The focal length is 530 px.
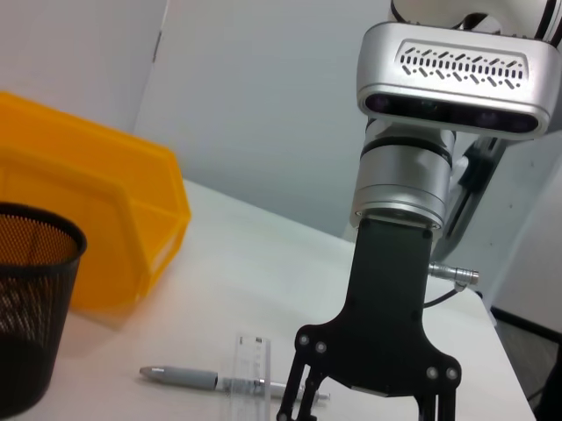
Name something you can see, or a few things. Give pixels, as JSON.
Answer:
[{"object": "clear ruler", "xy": [253, 368]}]

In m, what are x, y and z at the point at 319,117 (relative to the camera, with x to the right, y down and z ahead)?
(0.072, -0.155, 0.874)

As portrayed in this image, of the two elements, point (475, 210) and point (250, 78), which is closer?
point (250, 78)

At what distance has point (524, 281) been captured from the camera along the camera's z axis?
2773 millimetres

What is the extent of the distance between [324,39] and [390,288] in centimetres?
64.3

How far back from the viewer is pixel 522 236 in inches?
76.86

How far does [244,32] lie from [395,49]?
647 mm

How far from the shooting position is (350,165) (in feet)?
2.96

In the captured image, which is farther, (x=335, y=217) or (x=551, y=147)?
(x=551, y=147)

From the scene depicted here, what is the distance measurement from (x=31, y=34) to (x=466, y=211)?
5.654 ft

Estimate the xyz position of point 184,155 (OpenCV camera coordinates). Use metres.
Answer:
(-0.150, -0.096, 0.894)

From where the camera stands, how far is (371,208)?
276 millimetres

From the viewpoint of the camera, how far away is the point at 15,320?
0.29m

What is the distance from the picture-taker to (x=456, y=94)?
0.22m

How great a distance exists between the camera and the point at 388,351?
26.5cm

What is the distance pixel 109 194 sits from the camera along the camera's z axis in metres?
0.39

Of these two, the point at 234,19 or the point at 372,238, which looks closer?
the point at 372,238

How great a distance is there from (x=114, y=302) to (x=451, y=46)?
315 mm
